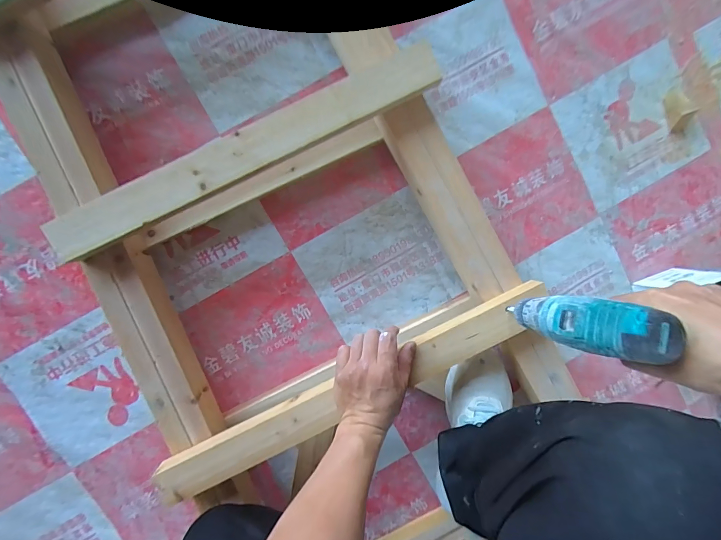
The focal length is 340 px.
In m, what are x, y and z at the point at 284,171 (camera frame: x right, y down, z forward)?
(-0.115, -0.150, 0.512)

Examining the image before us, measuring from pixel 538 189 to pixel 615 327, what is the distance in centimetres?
37.0

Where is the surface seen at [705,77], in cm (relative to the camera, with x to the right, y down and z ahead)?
(58.1, -32.4, 57.0)

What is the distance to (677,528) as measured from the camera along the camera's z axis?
0.149 m

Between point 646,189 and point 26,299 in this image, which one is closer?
point 26,299

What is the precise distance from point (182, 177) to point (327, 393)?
340mm

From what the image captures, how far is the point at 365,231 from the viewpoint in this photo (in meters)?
0.560

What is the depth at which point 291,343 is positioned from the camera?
570 mm

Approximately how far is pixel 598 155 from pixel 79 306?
2.920 ft

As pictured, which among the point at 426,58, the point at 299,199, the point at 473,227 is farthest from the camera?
the point at 299,199

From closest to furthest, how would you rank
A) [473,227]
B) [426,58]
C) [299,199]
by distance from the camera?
1. [426,58]
2. [473,227]
3. [299,199]

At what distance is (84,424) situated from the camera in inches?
21.47

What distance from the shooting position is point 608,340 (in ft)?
0.899

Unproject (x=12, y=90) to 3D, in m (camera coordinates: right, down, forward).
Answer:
(-0.446, -0.231, 0.434)

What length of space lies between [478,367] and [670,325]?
0.977 feet

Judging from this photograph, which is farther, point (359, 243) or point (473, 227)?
point (359, 243)

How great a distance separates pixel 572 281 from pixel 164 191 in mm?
650

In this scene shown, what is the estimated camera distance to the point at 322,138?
44.2cm

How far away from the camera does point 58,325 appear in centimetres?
54.2

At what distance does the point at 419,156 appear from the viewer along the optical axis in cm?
47.0

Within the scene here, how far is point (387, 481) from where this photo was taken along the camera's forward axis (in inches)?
23.81

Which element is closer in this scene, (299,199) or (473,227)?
(473,227)

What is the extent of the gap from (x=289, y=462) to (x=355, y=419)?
246 mm
